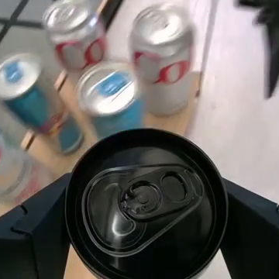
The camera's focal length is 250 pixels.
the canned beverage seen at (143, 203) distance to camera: 0.088 meters
